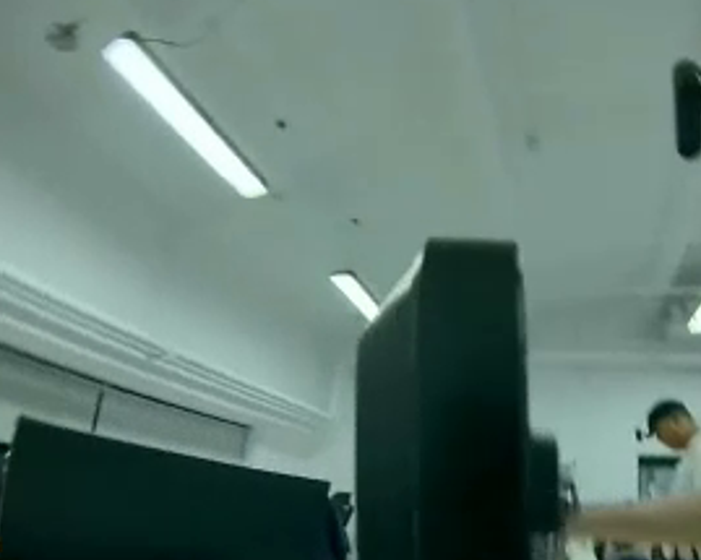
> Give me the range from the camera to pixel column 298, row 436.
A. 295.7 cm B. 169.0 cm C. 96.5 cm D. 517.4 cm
D.
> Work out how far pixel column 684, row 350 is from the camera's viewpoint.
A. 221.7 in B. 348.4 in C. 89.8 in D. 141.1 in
D.
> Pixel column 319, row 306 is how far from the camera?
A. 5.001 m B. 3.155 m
A.
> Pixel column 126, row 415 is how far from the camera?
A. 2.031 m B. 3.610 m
B.
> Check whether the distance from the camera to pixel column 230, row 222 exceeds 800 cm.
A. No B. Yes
A.
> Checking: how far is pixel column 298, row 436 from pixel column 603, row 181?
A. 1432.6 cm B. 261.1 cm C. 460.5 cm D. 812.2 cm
C.
